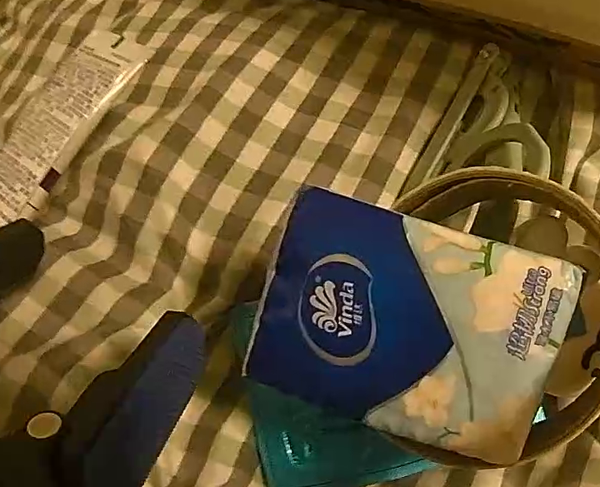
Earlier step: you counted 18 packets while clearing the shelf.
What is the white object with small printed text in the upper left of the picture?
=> It looks like a white tube or packet covered in small printed text.
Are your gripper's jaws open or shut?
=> They are open
what's the real distance the spot at (307,347) to the teal packet near (320,439)
=> The spot at (307,347) and the teal packet near (320,439) are 5.4 cm apart.
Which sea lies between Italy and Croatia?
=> The Adriatic Sea lies between Italy and Croatia.
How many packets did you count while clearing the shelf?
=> You counted 18 packets while clearing the shelf.
Depth to the teal packet near (320,439), please.
=> The depth of the teal packet near (320,439) is 16.1 cm.
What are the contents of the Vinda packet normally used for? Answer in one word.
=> Wiping
